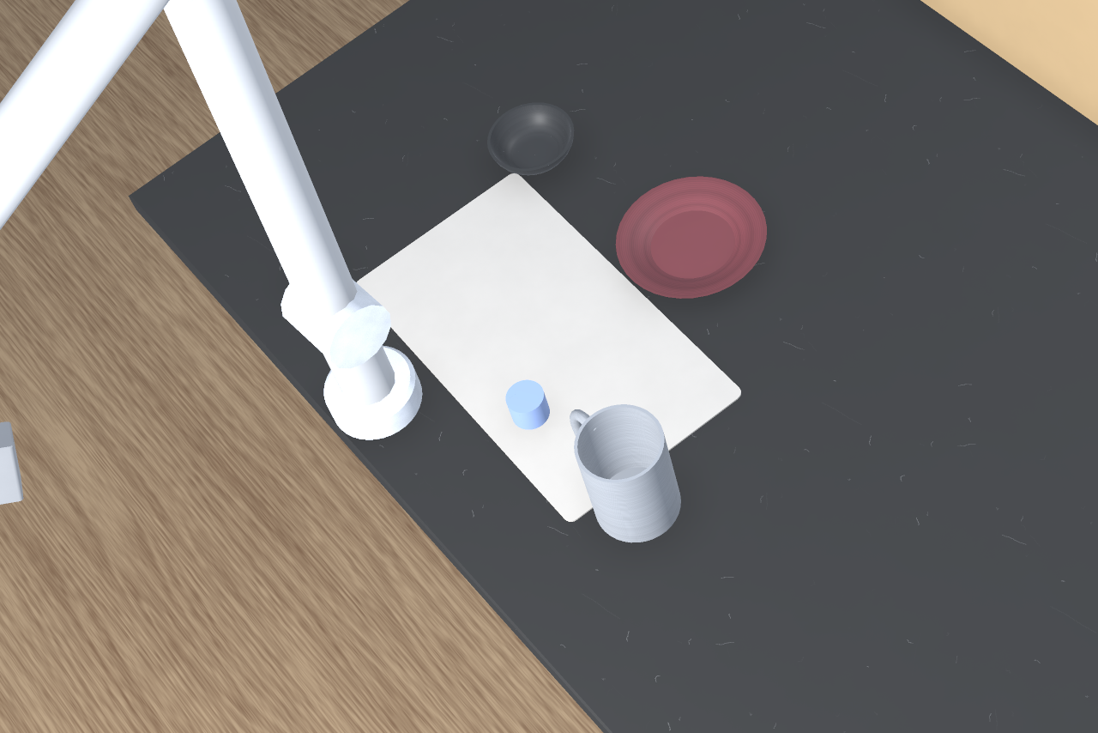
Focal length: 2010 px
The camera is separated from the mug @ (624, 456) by 5.9 feet.
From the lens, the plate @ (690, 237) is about 6.4 feet away.
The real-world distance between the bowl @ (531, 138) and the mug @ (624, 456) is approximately 1.4 feet.
